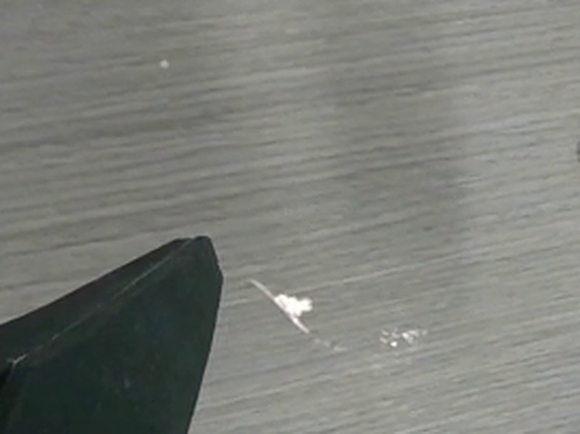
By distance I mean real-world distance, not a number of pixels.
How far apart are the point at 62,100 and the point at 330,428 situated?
129 millimetres

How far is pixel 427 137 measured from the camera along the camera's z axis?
0.942 feet

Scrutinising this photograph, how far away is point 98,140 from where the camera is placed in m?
0.283

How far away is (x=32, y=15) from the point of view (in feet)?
0.910

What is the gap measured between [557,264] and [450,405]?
58 mm

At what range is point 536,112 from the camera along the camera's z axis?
28.7cm

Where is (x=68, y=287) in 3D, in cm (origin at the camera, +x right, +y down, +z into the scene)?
(-6.2, 2.0, 28.8)

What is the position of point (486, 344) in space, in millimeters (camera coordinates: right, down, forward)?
(65, 42, 298)

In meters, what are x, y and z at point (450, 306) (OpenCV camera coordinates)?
(0.052, 0.029, 0.295)

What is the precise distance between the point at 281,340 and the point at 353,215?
0.145ft

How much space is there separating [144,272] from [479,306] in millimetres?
184

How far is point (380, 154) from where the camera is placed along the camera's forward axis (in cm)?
28.7

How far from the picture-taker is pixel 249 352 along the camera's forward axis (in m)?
0.294

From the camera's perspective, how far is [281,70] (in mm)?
282

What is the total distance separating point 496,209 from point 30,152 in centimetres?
14.0

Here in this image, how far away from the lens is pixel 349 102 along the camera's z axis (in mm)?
284

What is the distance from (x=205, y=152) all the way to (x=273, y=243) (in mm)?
34

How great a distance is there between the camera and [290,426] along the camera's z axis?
0.298 metres
